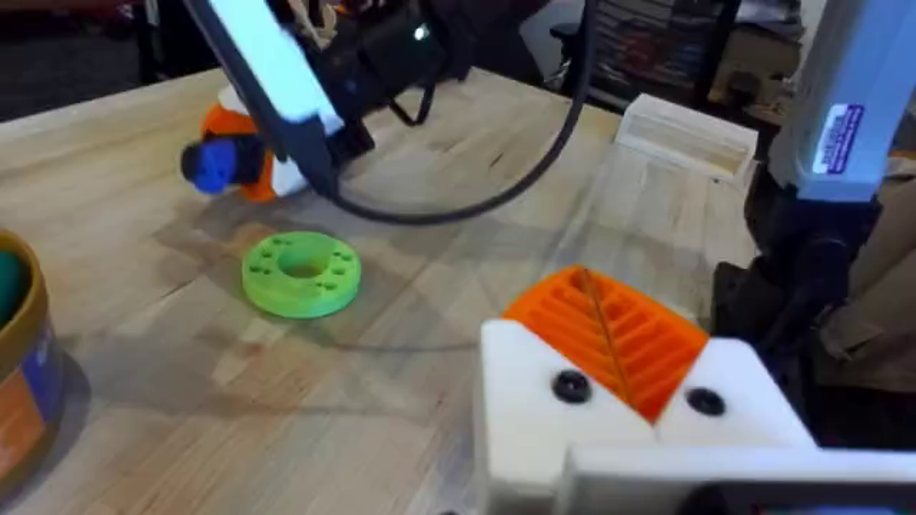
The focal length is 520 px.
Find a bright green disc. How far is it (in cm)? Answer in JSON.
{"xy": [301, 266], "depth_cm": 42.9}
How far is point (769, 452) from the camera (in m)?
0.09
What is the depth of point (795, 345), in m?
0.41
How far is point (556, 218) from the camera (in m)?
0.59
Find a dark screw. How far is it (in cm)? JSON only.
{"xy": [570, 384], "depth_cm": 11.4}
